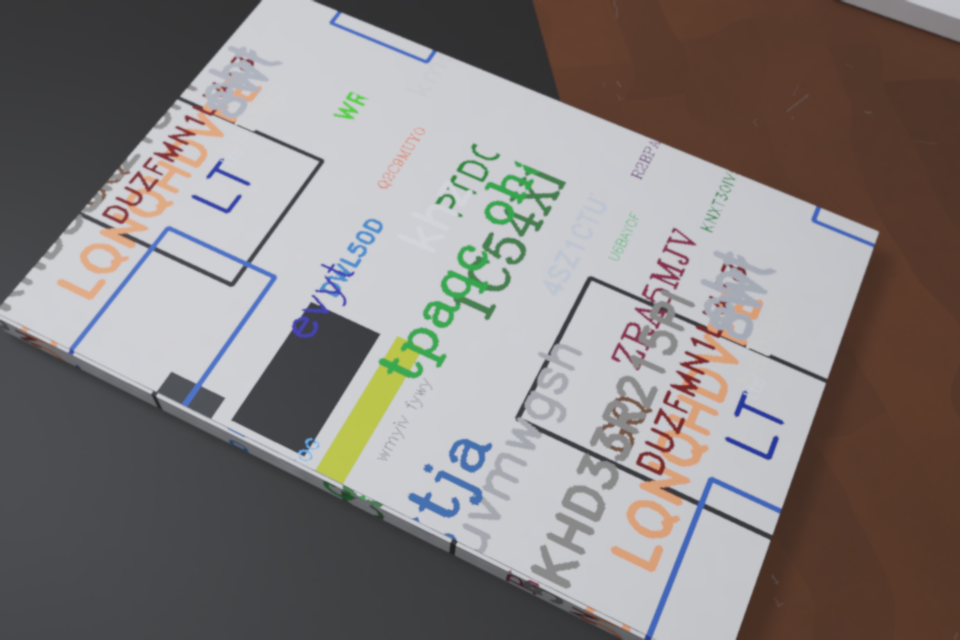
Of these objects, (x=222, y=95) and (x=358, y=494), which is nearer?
(x=358, y=494)

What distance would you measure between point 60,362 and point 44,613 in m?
0.078

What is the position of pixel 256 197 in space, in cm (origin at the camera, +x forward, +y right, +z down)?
(34.5, -7.5, -4.1)

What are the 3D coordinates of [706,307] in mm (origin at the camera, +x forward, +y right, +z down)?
(334, 73, -4)

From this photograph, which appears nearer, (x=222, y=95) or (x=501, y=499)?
(x=501, y=499)

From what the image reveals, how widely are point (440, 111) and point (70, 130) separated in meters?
0.132

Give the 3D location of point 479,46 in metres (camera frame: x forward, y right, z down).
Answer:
(0.399, 0.000, -0.106)

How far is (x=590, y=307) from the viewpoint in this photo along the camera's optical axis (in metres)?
0.331

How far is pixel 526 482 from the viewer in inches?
11.83

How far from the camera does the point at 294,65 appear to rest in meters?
0.374

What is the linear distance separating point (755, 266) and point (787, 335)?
0.027 meters

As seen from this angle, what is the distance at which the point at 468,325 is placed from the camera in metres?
0.325

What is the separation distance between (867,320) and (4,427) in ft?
0.911

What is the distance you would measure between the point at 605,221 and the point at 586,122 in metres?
0.043

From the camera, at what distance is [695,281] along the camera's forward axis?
339 mm

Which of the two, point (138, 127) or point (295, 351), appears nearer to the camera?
point (295, 351)

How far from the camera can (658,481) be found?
30.3 centimetres

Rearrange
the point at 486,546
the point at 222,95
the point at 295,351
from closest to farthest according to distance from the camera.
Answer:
the point at 486,546 < the point at 295,351 < the point at 222,95

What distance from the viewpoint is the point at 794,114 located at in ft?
1.284

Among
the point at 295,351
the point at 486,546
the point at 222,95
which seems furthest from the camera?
the point at 222,95

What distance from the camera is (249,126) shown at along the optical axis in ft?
1.179

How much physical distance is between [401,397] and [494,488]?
0.040 m

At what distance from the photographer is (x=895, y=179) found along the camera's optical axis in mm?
379
